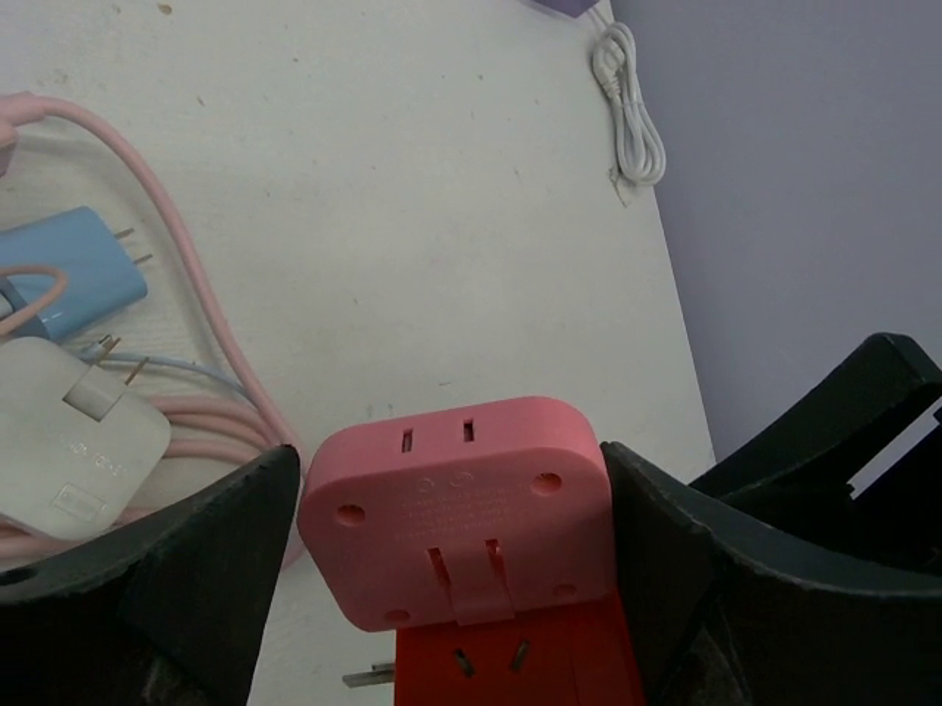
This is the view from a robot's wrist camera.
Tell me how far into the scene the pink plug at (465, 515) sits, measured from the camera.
~11.1 centimeters

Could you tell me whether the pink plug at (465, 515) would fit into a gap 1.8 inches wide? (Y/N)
N

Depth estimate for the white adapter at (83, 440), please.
~20.2 centimeters

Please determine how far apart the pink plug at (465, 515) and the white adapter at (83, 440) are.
~16.6 centimeters

